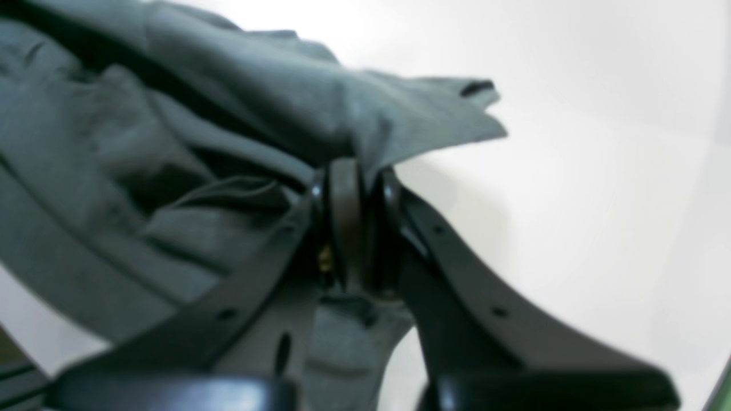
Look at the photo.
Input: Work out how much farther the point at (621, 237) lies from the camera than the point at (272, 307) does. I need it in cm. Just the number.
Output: 15.4
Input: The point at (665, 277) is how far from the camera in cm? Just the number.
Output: 21.5
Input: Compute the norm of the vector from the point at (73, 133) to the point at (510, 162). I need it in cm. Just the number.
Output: 27.3
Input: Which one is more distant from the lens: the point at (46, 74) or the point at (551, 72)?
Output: point at (551, 72)
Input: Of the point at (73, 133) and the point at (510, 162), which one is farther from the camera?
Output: point at (510, 162)
